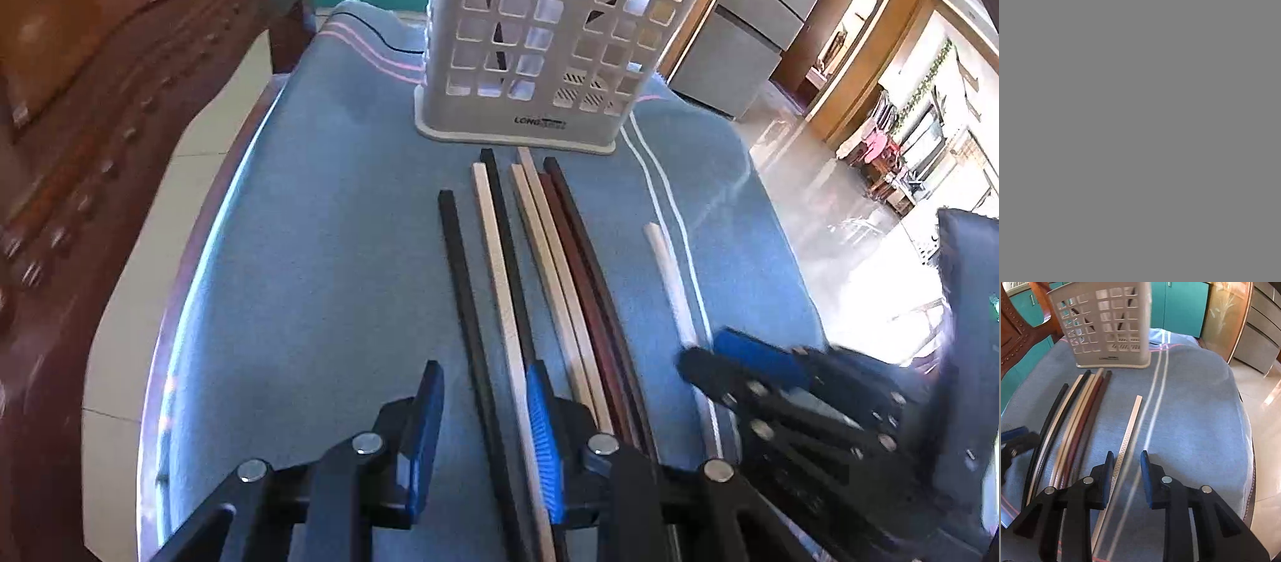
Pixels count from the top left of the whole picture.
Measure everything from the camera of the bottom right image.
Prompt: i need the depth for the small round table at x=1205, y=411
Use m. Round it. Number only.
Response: 0.15

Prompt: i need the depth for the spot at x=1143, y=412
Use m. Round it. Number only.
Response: 0.15

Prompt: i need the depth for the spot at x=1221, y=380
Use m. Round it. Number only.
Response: 0.17

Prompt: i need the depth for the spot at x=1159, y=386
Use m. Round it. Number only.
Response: 0.17

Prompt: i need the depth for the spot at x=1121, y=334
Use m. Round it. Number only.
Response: 0.15

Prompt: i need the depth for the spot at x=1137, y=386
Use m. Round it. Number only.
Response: 0.18

